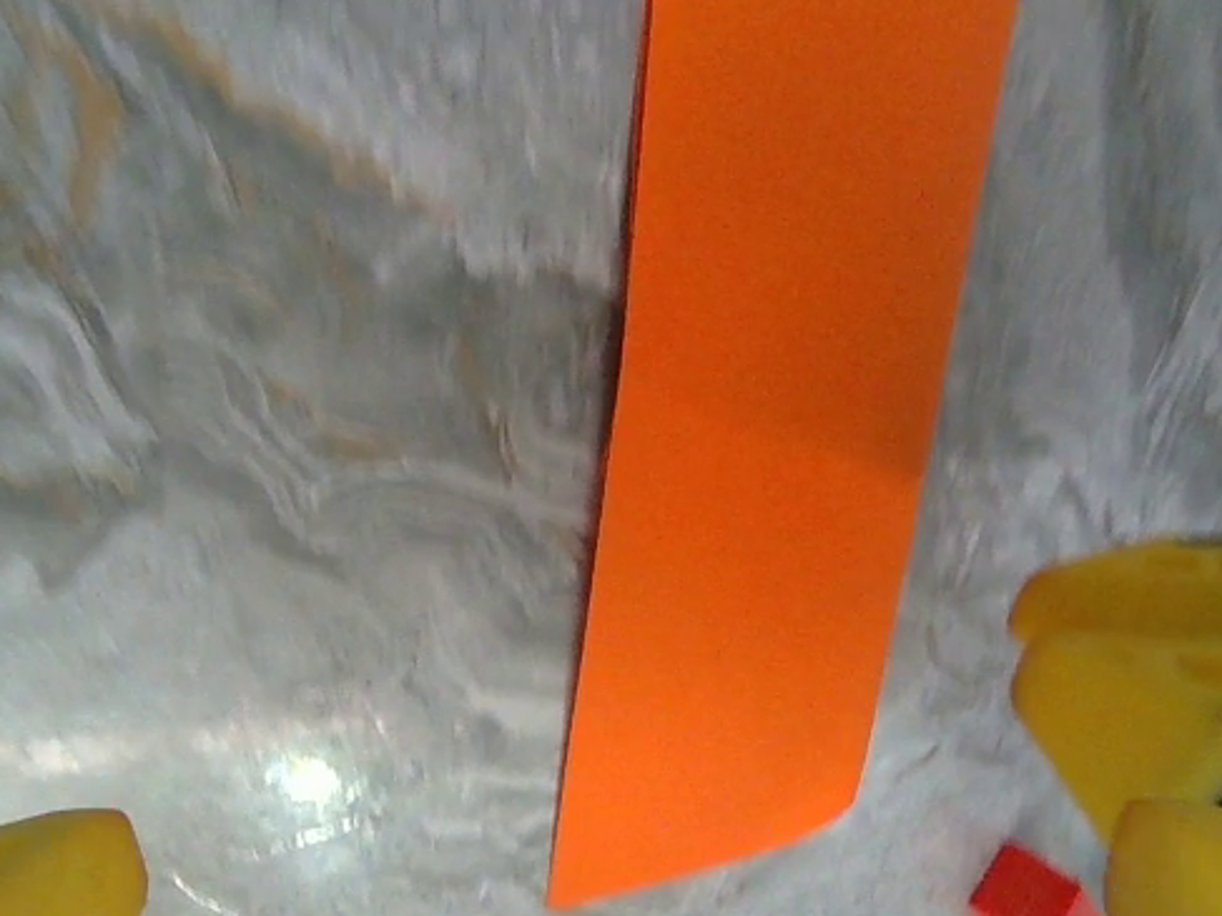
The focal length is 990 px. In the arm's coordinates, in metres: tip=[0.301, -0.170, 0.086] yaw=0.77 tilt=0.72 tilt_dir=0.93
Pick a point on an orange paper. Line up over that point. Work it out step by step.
Orange paper: at (829, 38)
Where the gripper would land: (299, 604)
Error right in the image ≈ 0.110 m
Error up in the image ≈ 0.082 m
Image right, in the arm's axes = (cos(yaw), sin(yaw)) = (cos(0.77), sin(0.77)) = (0.718, 0.696)
Image up, in the arm's axes = (-sin(yaw), cos(yaw)) = (-0.696, 0.718)
Move = error right * image right + error up * image up = 0.110 * (0.718, 0.696) + 0.082 * (-0.696, 0.718) = (0.022, 0.135) m
Target = tip + move = (0.301, -0.170) + (0.022, 0.135) = (0.323, -0.035) m
Length of the move = sqrt(0.022^2 + 0.135^2) = 0.137 m
Lined up already (within 0.02 m)? 0.137 >= 0.02, so no
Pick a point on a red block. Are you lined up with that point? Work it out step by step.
Red block: at (1035, 904)
Where the gripper would land: (299, 604)
Error right in the image ≈ 0.246 m
Error up in the image ≈ -0.194 m
Image right, in the arm's axes = (cos(yaw), sin(yaw)) = (cos(0.77), sin(0.77)) = (0.718, 0.696)
Image up, in the arm's axes = (-sin(yaw), cos(yaw)) = (-0.696, 0.718)
Move = error right * image right + error up * image up = 0.246 * (0.718, 0.696) + (-0.194) * (-0.696, 0.718) = (0.312, 0.032) m
Target = tip + move = (0.301, -0.170) + (0.312, 0.032) = (0.613, -0.138) m
Length of the move = sqrt(0.312^2 + 0.032^2) = 0.314 m
Lined up (within 0.02 m)? 0.314 >= 0.02, so no
